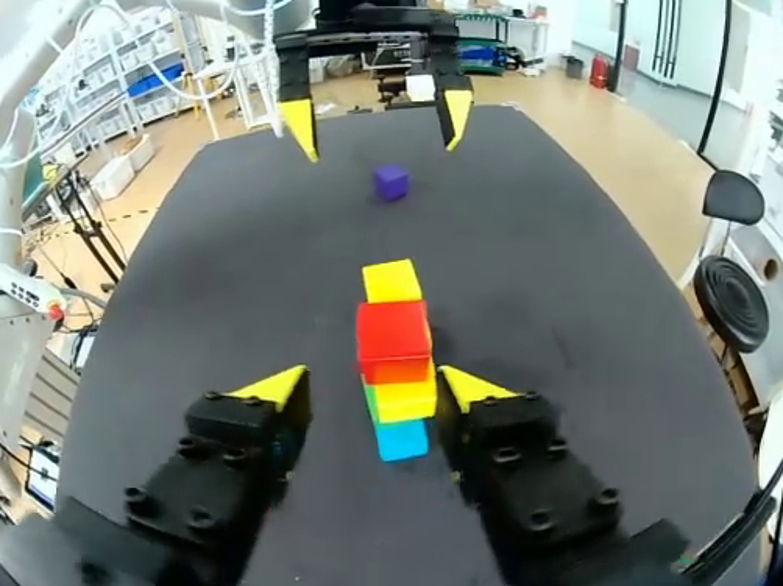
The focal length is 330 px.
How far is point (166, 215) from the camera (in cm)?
43.1
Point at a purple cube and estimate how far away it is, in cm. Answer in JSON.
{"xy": [390, 176], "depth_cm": 38.7}
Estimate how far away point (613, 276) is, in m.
0.29
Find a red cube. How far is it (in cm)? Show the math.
Position in the image: (393, 332)
Endpoints: (358, 344), (431, 340)
Size in pixels = √((431 − 358)² + (344 − 340)²) = 73 px
True size ≈ 3.1 cm
Distance from the camera = focal length × true size ÷ size in pixels = 330 × 3.1 ÷ 73 = 14.0 cm
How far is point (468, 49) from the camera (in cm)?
327.9
